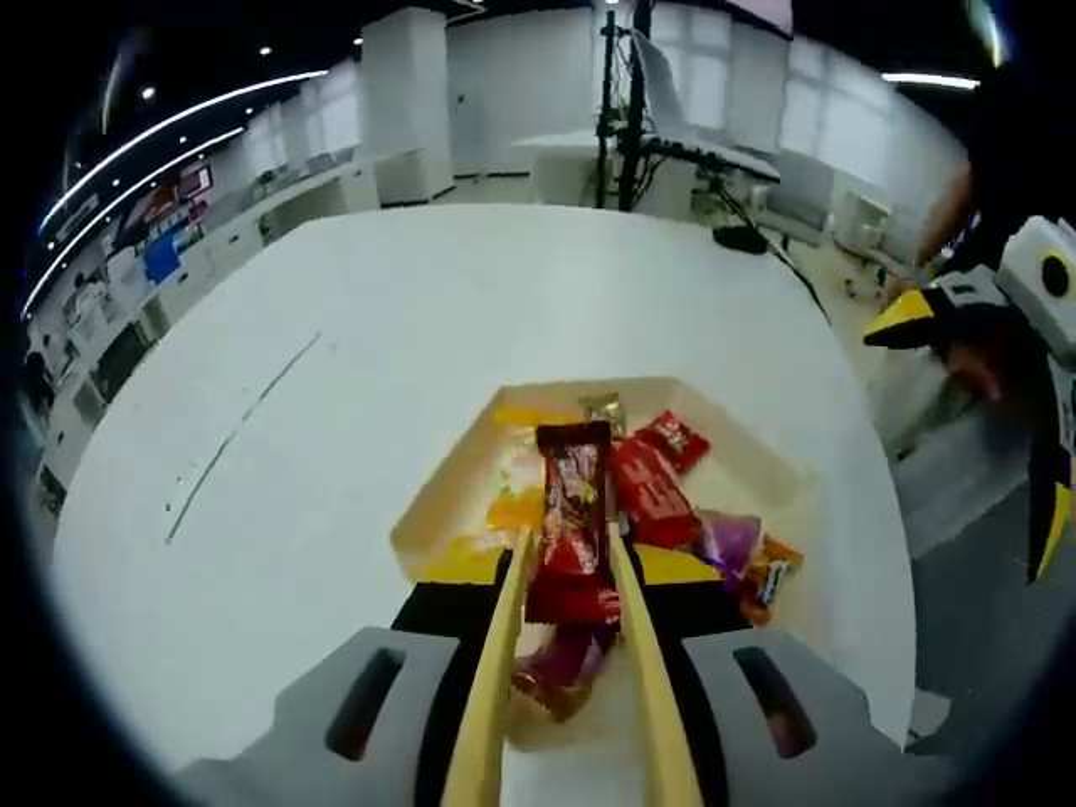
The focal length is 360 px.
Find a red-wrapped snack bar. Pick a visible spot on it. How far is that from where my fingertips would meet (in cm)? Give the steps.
Where the fingertips would meet: at (557, 535), depth ≈ 12.4 cm
Red-wrapped snack bar: at (666, 436), depth ≈ 21.0 cm
Forward = object depth − fingertip depth = 21.0 − 12.4 = 8.6 cm
Right of the fingertips ≈ 6.5 cm
Down from the fingertips ≈ -2.8 cm
Total distance = √(forward² + right² + down²) = √(8.6² + 6.5² + (-2.8)²) = 11.1 cm
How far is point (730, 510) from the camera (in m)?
0.19
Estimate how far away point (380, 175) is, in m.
3.06
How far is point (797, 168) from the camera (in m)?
1.76
